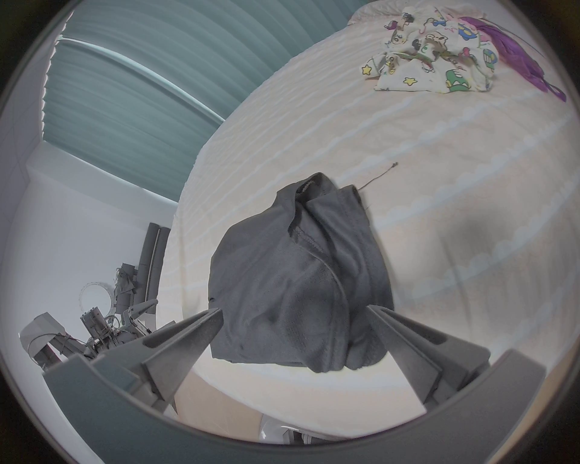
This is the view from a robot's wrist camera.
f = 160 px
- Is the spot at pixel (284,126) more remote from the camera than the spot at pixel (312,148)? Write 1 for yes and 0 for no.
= 1
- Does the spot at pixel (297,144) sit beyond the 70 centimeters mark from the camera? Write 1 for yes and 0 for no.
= 0
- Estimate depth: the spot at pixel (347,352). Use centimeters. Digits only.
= 11.7
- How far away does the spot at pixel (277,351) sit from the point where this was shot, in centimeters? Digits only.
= 14.6
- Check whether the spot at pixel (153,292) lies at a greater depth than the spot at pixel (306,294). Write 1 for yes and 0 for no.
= 1
